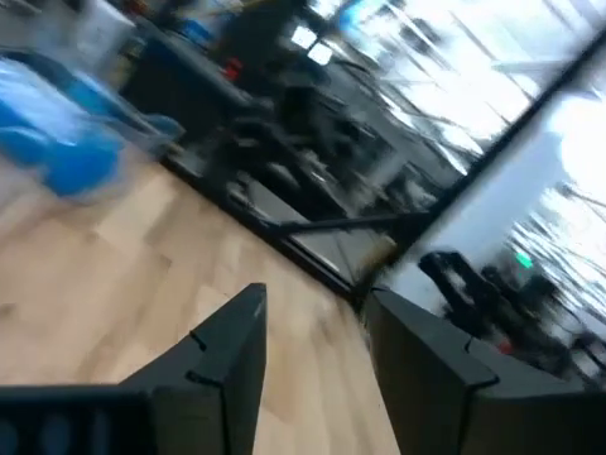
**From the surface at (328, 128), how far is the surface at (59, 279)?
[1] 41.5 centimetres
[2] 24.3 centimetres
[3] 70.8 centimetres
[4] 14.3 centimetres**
[1] 41.5 centimetres

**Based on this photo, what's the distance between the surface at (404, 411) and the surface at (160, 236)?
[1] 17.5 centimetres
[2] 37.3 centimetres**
[2] 37.3 centimetres

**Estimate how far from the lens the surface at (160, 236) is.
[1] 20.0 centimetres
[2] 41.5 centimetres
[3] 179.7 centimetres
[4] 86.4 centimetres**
[2] 41.5 centimetres

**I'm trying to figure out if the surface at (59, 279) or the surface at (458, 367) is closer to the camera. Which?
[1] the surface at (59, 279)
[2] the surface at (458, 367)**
[2] the surface at (458, 367)

